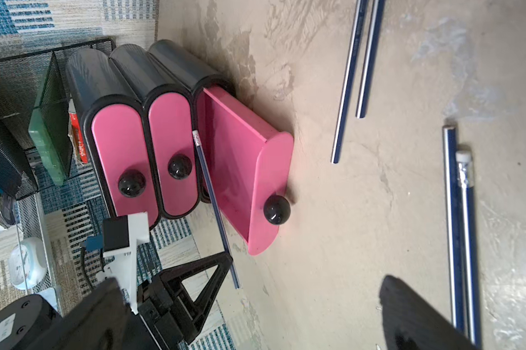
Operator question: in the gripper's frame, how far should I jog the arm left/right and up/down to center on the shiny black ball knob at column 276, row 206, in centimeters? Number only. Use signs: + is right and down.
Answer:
+2.6, +11.5
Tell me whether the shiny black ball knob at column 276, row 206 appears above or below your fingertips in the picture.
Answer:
above
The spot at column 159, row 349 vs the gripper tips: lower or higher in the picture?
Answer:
lower
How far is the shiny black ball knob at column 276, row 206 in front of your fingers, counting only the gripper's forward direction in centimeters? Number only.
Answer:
18.4
